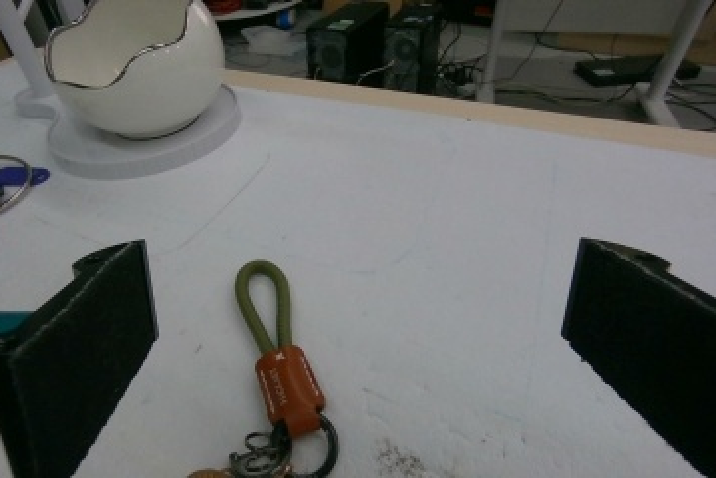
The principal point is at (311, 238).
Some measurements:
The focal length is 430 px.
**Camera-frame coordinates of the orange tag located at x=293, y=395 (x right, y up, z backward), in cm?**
-0.8, -6.5, -17.9

